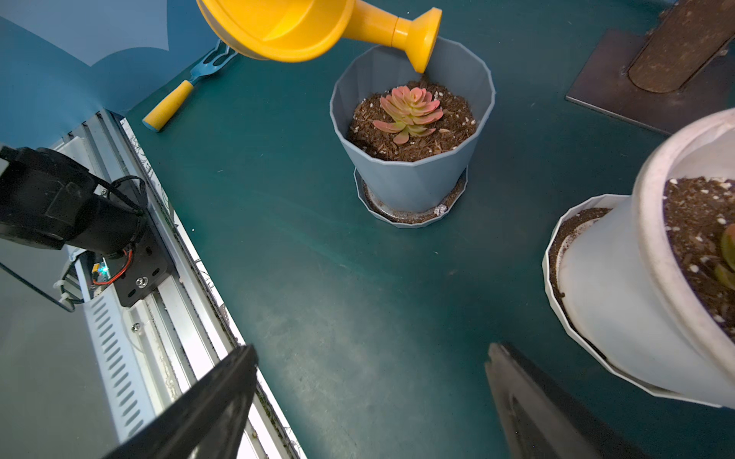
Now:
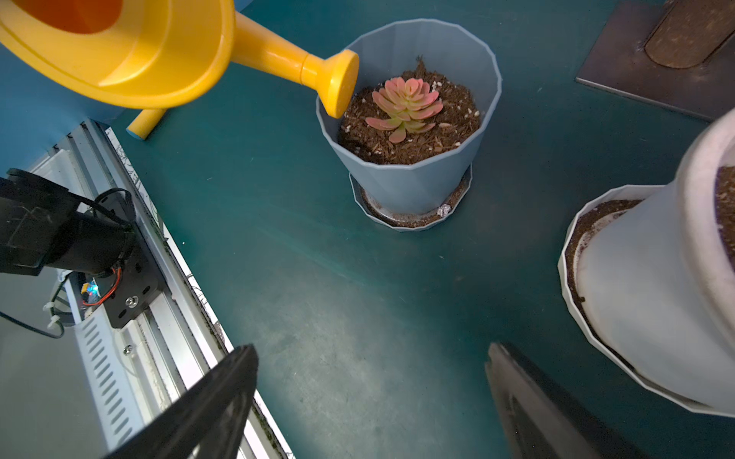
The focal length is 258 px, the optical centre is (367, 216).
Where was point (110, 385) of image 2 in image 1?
[117, 360]
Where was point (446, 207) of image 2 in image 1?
[442, 207]
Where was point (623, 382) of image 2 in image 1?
[596, 371]
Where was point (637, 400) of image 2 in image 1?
[608, 387]
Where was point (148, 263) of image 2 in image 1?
[158, 247]
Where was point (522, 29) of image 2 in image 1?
[518, 49]
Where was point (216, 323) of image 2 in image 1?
[222, 305]
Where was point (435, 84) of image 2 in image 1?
[437, 94]
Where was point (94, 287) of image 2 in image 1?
[104, 268]
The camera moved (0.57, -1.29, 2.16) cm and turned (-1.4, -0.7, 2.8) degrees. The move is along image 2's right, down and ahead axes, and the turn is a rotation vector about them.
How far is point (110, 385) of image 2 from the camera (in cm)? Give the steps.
Match in image 1: (117, 360)
Lens distortion: small, but non-square pixels can throw off triangulation
Depth ≈ 29.0 cm
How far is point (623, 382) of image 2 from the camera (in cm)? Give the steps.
Match in image 1: (596, 371)
Lens distortion: small, but non-square pixels can throw off triangulation
Depth ≈ 21.0 cm
